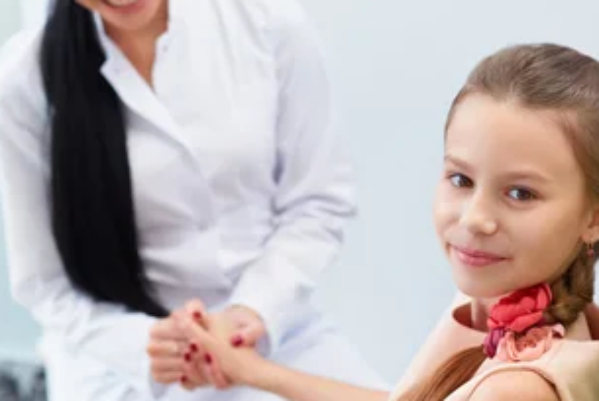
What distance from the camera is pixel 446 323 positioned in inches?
46.6

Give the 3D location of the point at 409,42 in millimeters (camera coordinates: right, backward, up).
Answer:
(166, -1864, 239)

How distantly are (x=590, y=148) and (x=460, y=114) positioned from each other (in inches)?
4.6

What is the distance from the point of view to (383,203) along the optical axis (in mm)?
1944

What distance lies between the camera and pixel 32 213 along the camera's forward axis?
1.81 meters

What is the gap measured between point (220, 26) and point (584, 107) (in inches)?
34.6

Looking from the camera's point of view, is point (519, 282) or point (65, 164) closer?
point (519, 282)

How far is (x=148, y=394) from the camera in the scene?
178 centimetres

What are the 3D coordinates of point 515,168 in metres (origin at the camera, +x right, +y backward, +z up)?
(0.18, -1.02, 0.03)

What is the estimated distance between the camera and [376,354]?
2.00 m

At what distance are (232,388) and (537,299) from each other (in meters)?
0.75

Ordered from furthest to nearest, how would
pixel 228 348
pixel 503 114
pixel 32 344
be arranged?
pixel 32 344 → pixel 228 348 → pixel 503 114

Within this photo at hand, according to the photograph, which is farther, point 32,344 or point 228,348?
point 32,344

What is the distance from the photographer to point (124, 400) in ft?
5.97

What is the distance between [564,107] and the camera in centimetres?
102

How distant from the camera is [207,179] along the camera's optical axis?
1.79 metres

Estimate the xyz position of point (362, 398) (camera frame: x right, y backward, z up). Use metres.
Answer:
(0.08, -1.57, -0.25)

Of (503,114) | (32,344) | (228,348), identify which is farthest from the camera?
(32,344)

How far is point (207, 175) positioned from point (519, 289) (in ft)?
2.61

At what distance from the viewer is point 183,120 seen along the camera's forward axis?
178cm

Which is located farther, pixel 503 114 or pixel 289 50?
pixel 289 50

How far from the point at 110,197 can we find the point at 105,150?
0.07 metres

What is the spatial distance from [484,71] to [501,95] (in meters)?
0.04
